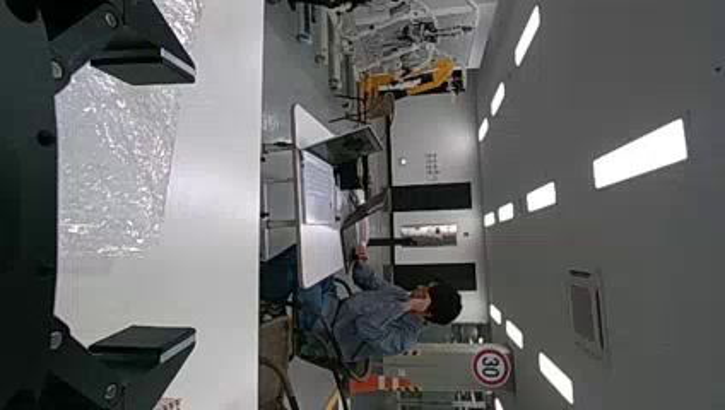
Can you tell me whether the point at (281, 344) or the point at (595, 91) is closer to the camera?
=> the point at (281, 344)
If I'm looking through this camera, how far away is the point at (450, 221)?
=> 6.70 m
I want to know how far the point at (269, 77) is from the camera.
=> 2.72 m
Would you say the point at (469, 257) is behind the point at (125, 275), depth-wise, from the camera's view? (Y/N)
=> Y
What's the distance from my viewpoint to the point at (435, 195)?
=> 6.76 m
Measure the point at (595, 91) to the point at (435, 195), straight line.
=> 3.63 m
